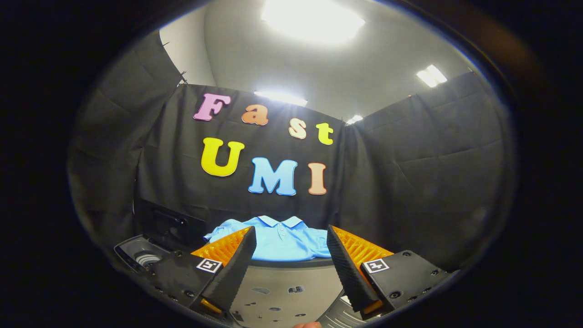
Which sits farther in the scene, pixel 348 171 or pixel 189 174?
pixel 348 171

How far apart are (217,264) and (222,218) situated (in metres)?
1.02

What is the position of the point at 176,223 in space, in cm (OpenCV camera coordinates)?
(-41.6, 21.4, 36.3)

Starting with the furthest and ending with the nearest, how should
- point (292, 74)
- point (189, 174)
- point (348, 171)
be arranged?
1. point (292, 74)
2. point (348, 171)
3. point (189, 174)

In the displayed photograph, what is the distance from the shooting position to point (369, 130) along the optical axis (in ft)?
3.40

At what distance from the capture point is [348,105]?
273.8 cm

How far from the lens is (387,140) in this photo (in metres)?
0.85

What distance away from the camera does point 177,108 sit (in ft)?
2.69

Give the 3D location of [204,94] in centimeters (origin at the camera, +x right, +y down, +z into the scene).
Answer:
(-82.4, -77.3, 98.6)

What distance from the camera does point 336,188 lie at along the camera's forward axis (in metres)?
1.19

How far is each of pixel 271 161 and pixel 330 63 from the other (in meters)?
2.05

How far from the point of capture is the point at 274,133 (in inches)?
46.29

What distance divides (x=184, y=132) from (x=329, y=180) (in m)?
1.25

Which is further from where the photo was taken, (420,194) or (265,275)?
(420,194)

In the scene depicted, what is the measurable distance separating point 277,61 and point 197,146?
77.20 inches

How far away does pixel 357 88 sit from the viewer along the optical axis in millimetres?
2193

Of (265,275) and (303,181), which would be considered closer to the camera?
(265,275)

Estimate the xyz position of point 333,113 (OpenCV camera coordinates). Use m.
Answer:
(0.839, -1.447, 3.049)

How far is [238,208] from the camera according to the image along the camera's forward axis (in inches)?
38.16

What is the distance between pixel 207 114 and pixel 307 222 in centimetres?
127.7

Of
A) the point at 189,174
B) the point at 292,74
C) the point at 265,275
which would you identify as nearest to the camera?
the point at 265,275

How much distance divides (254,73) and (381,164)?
97.56 inches

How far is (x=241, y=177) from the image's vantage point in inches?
40.67
